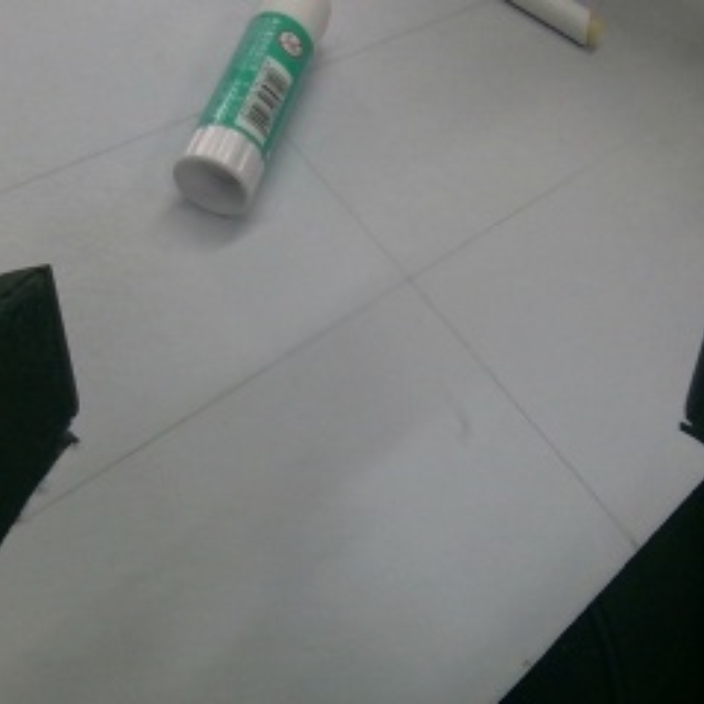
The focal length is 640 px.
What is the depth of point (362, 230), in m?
0.215
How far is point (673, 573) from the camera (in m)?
0.186
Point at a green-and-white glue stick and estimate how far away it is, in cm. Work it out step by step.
Position in the image: (253, 86)
Edge pixels: (218, 85), (288, 114)
Span in the image = sqrt((288 - 218)^2 + (114 - 85)^2) = 76 px
True span ≈ 2.4 cm
Depth = focal length * true span / span in the image = 640 * 2.4 / 76 = 20.2 cm
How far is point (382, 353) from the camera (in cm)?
19.7
